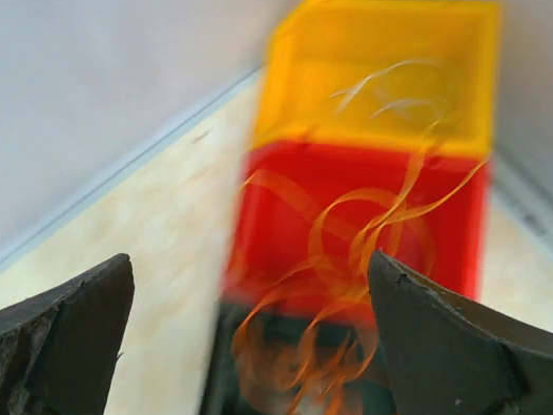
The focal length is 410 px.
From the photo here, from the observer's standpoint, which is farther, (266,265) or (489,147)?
(266,265)

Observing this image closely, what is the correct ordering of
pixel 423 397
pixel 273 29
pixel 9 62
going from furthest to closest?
pixel 273 29 > pixel 9 62 > pixel 423 397

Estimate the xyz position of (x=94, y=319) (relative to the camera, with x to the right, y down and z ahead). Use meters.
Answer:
(-0.050, 0.031, 0.110)

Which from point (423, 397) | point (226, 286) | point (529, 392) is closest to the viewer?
point (529, 392)

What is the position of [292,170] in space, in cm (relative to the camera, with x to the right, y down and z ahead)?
(1.3, -3.0, 34.2)

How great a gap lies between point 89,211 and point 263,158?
7.63 inches

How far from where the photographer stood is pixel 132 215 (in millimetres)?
393

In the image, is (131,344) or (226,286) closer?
(226,286)

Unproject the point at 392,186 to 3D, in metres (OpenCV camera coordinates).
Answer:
(0.093, -0.017, 0.332)

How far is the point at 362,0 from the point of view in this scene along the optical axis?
0.322 metres

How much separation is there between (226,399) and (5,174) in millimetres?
250

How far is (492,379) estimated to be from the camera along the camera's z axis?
2.92 inches

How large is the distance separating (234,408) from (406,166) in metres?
0.214

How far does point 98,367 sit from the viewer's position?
0.372ft

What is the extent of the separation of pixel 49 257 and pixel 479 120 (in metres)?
0.395

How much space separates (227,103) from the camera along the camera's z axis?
1.331ft

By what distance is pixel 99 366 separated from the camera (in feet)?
0.375

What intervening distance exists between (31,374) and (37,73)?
0.255m

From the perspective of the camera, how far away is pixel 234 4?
1.091ft

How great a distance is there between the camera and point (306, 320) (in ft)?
0.899

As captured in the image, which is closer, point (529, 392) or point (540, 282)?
point (529, 392)

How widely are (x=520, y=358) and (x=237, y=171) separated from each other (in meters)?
0.336

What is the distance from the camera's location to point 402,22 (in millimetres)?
325
